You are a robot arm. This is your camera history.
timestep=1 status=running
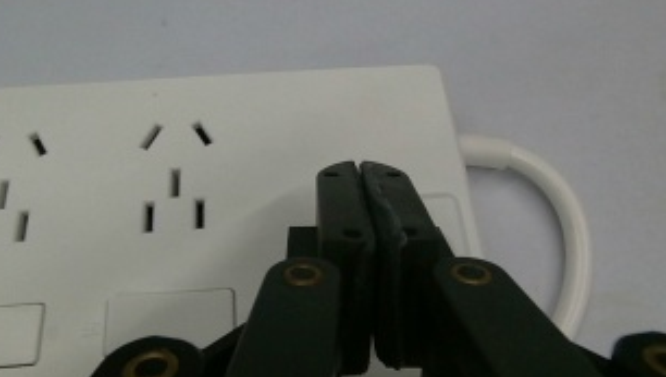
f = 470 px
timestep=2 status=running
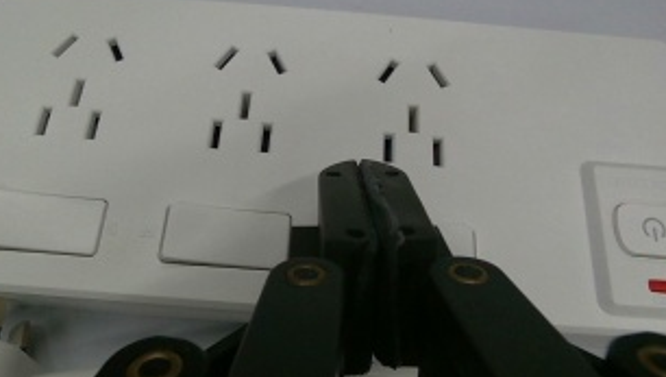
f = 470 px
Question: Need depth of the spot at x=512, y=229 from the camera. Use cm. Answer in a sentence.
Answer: From the viewpoint of this photo, the spot at x=512, y=229 is 11.3 cm away.

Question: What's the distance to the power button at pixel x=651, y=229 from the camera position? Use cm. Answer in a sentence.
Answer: From the lens, the power button at pixel x=651, y=229 is about 11.2 cm away.

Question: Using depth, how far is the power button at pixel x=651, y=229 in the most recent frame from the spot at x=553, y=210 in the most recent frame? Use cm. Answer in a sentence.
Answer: As the crow flies, the power button at pixel x=651, y=229 in the most recent frame to the spot at x=553, y=210 in the most recent frame is 2.3 cm.

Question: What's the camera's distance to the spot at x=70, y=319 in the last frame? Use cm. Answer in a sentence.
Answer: In camera coordinates, the spot at x=70, y=319 in the last frame has a depth of 12.3 cm.

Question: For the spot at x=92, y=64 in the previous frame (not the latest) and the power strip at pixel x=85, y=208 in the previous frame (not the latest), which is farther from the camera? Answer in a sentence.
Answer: Between the spot at x=92, y=64 in the previous frame (not the latest) and the power strip at pixel x=85, y=208 in the previous frame (not the latest), the object deeper in the scene is the spot at x=92, y=64 in the previous frame (not the latest).

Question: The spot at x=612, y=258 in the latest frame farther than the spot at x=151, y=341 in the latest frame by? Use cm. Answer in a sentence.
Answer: Behind the spot at x=151, y=341 in the latest frame, at a greater camera distance, sits the spot at x=612, y=258 in the latest frame, by 4.8 cm.

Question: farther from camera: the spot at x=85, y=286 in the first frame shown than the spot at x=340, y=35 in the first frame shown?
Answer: no

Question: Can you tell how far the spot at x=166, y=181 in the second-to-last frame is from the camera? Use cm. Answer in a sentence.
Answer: Along the camera's viewing axis, the spot at x=166, y=181 in the second-to-last frame is 12.0 cm out.

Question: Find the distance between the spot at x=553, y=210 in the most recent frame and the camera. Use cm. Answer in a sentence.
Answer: The estimated depth of the spot at x=553, y=210 in the most recent frame from the camera is 11.5 cm.

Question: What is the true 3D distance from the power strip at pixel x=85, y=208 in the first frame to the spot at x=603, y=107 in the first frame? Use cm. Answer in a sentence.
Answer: Going straight from the power strip at pixel x=85, y=208 in the first frame to the spot at x=603, y=107 in the first frame covers 16.4 cm.

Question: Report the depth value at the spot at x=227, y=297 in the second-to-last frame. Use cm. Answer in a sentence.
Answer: The spot at x=227, y=297 in the second-to-last frame has a depth from the camera of 10.8 cm.

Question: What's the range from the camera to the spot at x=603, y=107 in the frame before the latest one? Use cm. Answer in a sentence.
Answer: The spot at x=603, y=107 in the frame before the latest one has a depth from the camera of 16.3 cm.

